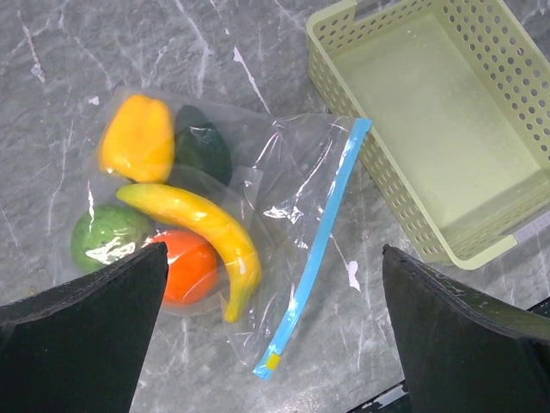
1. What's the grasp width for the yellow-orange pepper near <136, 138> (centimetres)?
6.4cm
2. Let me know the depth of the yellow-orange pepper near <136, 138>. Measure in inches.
13.9in
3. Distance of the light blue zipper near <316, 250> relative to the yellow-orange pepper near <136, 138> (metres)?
0.204m
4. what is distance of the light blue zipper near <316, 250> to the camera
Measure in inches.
14.2in
